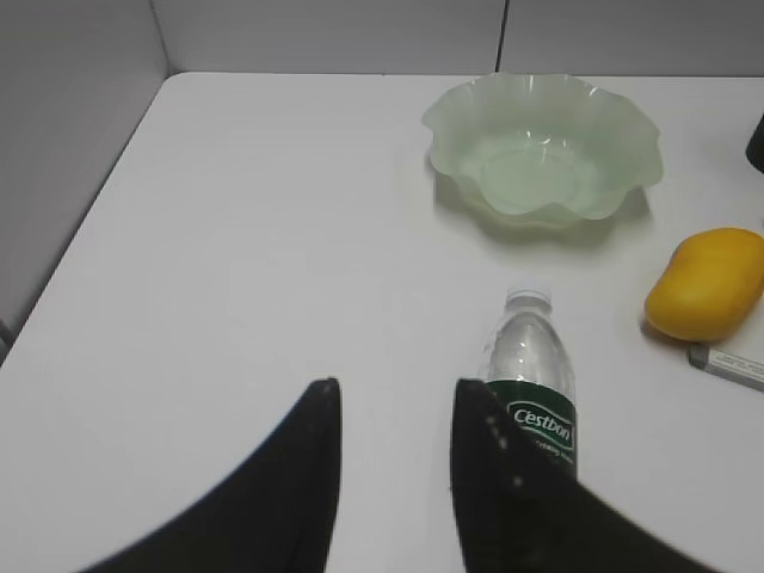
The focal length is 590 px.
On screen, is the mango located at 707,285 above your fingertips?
yes

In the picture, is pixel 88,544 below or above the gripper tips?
below

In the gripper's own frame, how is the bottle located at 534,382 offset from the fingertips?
right: 3.4 in, down: 4.6 in, forward: 8.1 in

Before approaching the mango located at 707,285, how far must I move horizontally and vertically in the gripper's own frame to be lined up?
right: 8.5 in, down: 3.2 in

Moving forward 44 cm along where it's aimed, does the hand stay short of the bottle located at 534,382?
no

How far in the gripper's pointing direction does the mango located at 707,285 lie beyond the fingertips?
10.8 in

